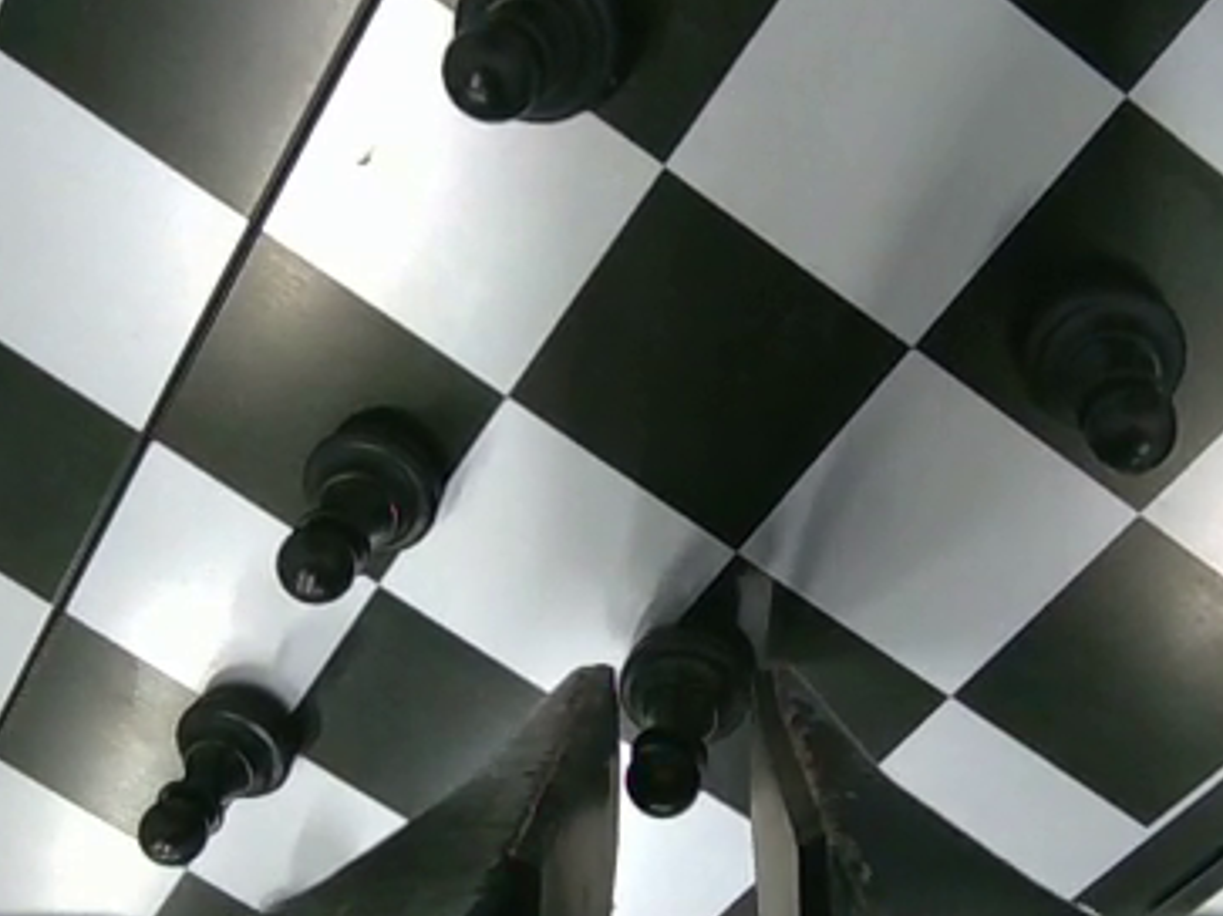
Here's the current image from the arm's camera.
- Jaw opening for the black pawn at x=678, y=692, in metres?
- About 0.012m
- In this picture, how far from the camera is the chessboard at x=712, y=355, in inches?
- About 5.6in
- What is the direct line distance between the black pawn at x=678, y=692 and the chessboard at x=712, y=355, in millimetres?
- About 39mm
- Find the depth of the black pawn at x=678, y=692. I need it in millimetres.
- About 152mm
